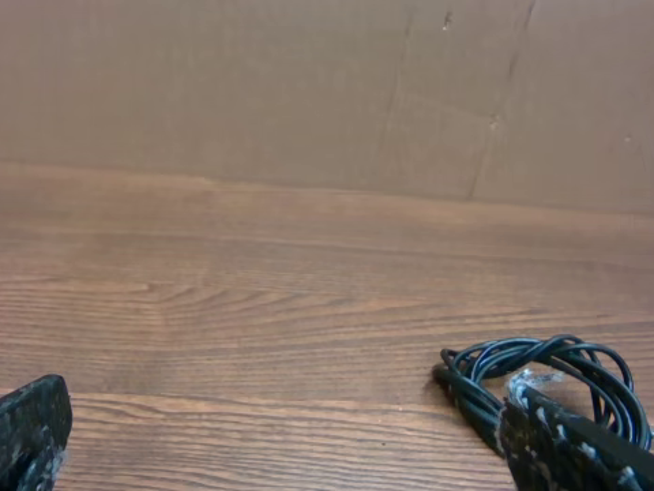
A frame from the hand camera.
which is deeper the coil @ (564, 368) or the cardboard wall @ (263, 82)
cardboard wall

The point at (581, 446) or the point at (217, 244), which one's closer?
point at (581, 446)

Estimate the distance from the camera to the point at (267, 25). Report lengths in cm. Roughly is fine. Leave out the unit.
52

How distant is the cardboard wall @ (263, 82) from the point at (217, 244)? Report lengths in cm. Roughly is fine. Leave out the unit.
23

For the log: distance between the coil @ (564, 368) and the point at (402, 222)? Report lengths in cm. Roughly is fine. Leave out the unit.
28

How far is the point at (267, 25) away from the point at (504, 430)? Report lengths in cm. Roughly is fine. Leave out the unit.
53

